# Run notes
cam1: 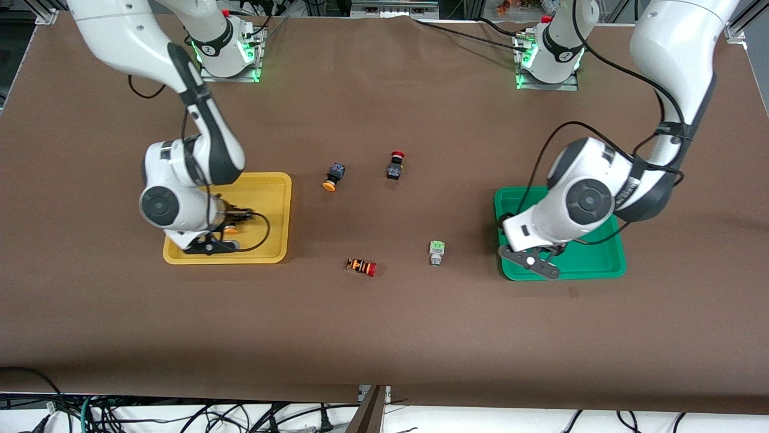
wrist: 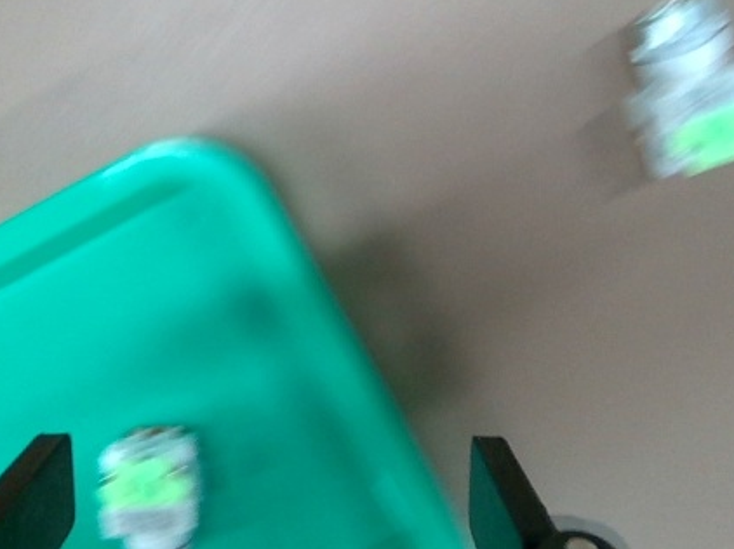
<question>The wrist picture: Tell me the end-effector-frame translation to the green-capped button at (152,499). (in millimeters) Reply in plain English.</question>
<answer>Shift 60 millimeters left, 78 millimeters down and 116 millimeters forward.</answer>
